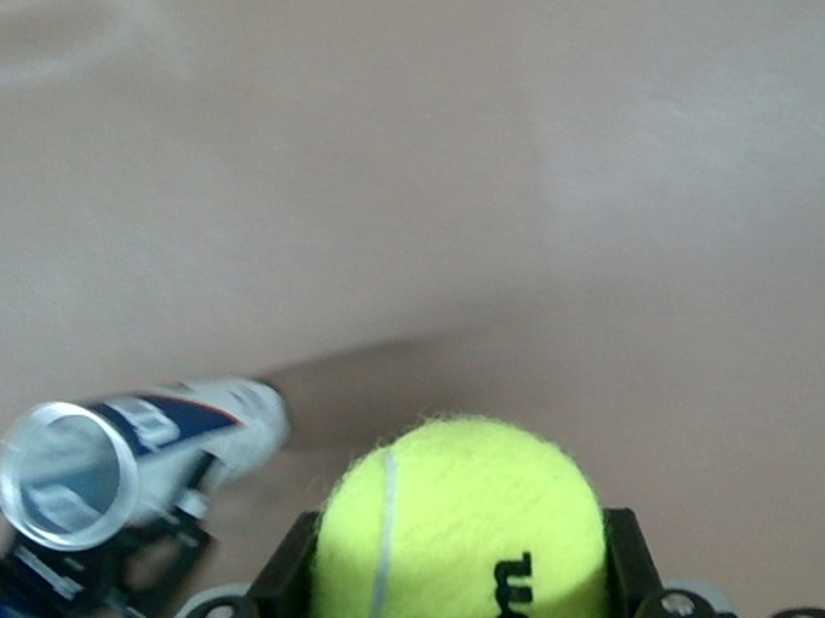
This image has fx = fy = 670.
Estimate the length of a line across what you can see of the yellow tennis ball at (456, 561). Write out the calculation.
Physical size ≈ 5.8 cm
Edges: (313, 561), (607, 561)
Size in pixels = 607 - 313 = 294 px
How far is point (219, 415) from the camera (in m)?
0.453
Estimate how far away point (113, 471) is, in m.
0.370
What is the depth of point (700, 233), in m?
0.523
